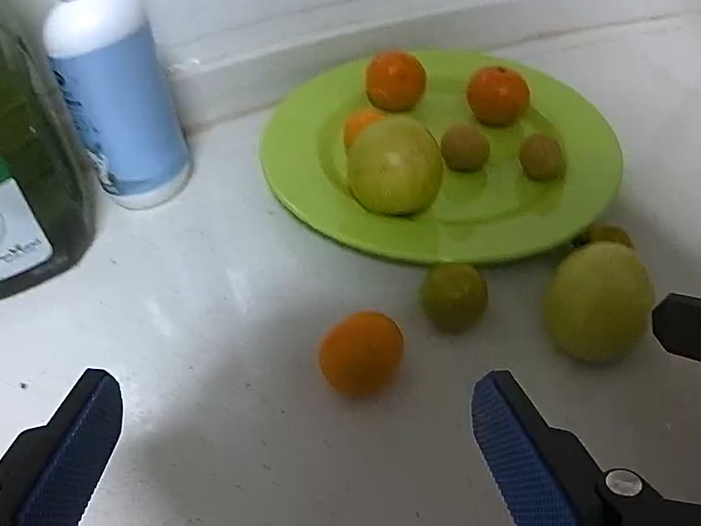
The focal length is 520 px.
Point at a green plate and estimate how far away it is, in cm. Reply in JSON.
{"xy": [489, 213], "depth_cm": 26.3}
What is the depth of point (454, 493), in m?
0.169
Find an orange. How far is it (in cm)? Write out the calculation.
Pixel: (362, 352)
Edges: (331, 384), (393, 322)
Apparent size = √((393 − 331)² + (384 − 322)²) = 88 px
True size ≈ 3.5 cm
Distance = focal length × true size / apparent size = 520 × 3.5 / 88 = 20.7 cm
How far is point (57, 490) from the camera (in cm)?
7.6
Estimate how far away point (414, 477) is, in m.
0.177
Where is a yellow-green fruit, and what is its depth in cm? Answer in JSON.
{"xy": [599, 298], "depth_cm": 17.7}
